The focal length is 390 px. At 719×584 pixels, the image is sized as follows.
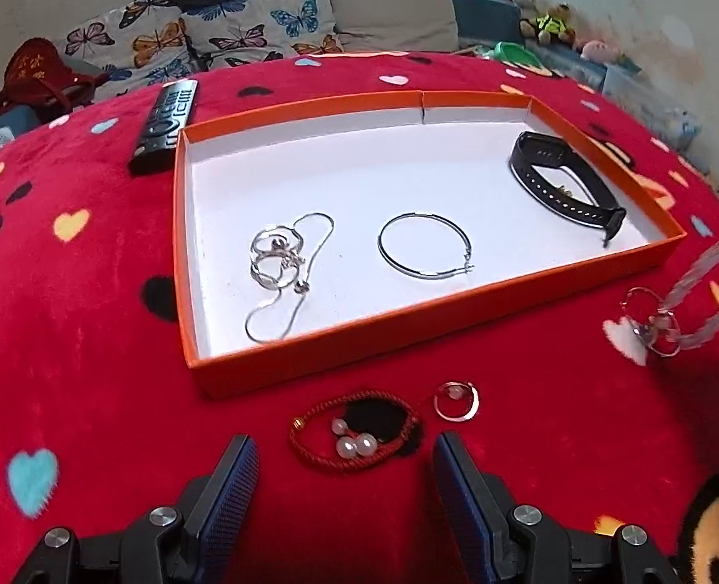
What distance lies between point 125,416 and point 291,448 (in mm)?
72

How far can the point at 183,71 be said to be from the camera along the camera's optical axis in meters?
1.245

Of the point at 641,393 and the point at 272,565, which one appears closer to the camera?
the point at 272,565

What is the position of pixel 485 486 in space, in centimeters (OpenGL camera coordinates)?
(3.2, -4.7, -8.3)

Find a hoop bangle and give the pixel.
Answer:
(425, 244)

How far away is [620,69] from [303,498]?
195.1 centimetres

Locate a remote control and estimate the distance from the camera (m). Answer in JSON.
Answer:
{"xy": [165, 124], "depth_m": 0.256}

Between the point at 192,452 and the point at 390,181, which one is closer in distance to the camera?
the point at 192,452

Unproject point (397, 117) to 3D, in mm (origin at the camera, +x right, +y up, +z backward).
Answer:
(30, 138, -280)

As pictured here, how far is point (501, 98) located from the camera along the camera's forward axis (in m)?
0.294

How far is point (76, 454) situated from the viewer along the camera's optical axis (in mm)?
116

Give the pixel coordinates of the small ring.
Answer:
(456, 401)

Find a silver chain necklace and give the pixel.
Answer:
[283, 274]

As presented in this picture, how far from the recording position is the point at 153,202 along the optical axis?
0.219m

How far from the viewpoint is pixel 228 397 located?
5.57 inches

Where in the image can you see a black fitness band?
(564,187)

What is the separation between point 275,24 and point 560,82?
123.1 centimetres

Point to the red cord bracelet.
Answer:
[355,437]

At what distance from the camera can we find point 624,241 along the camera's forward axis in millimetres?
220

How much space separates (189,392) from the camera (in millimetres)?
142

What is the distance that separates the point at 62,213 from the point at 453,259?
0.263 m

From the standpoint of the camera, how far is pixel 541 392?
149mm

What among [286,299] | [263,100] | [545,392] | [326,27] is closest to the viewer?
[545,392]
